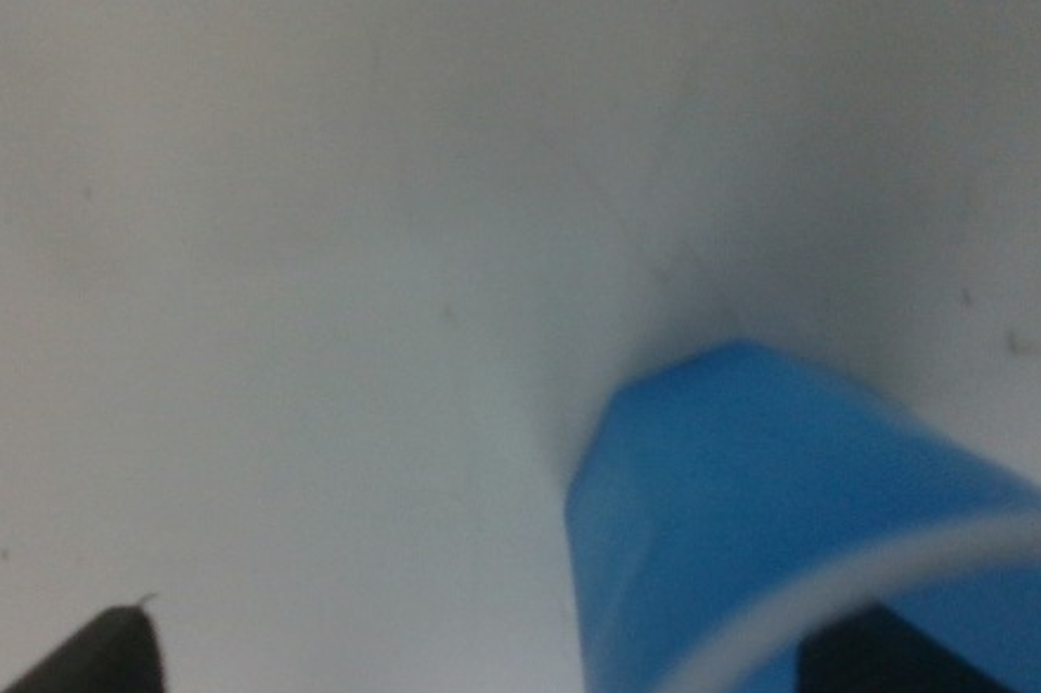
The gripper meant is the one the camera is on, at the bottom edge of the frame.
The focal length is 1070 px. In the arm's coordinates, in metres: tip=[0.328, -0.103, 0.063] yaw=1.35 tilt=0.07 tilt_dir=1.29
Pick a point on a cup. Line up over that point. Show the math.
Cup: at (755, 500)
Where the gripper would land: (457, 483)
Error right in the picture ≈ 0.039 m
Error up in the picture ≈ 0.003 m
Picture right, in the arm's axes = (cos(yaw), sin(yaw)) = (cos(1.35), sin(1.35)) = (0.219, 0.976)
Picture up, in the arm's axes = (-sin(yaw), cos(yaw)) = (-0.976, 0.219)
Move = error right × picture right + error up × picture up = 0.039 × (0.219, 0.976) + 0.003 × (-0.976, 0.219) = (0.006, 0.039) m
Goal = tip + move = (0.328, -0.103) + (0.006, 0.039) = (0.334, -0.064) m
Distance to move = √(0.006² + 0.039²) = 0.039 m
Lined up before moving (within 0.02 m)? 0.039 ≥ 0.02, so no
